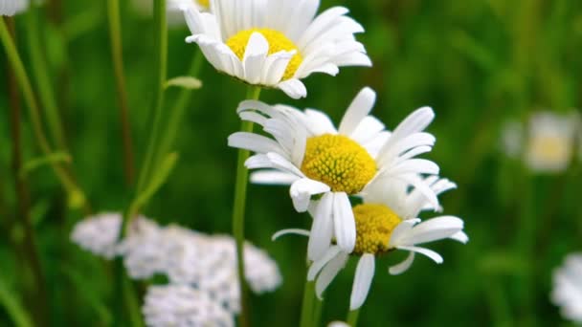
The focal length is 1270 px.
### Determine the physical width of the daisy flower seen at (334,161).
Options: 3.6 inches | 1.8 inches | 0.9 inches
1.8 inches

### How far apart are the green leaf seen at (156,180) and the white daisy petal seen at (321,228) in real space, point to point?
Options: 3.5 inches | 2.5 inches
2.5 inches

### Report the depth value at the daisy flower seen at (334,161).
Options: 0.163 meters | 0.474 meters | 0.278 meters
0.278 meters

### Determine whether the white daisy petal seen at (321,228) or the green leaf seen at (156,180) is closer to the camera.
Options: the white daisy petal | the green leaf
the white daisy petal

